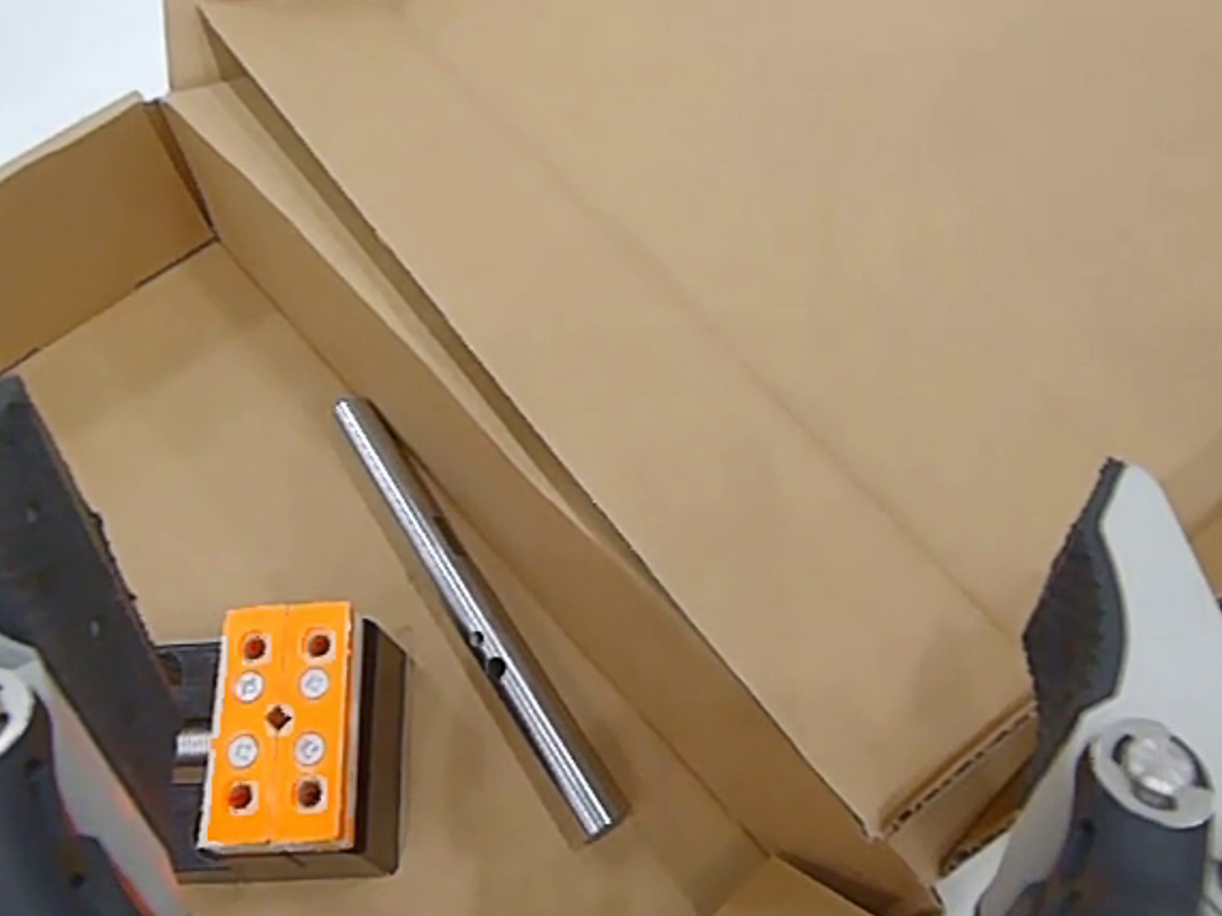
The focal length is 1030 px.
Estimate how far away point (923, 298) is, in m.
0.274
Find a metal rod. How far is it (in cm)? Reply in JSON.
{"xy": [587, 807], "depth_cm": 25.9}
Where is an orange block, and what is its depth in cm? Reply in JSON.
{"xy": [283, 775], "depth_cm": 23.2}
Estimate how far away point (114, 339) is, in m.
0.357
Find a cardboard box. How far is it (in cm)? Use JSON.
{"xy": [833, 140], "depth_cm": 30.4}
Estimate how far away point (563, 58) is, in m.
0.334
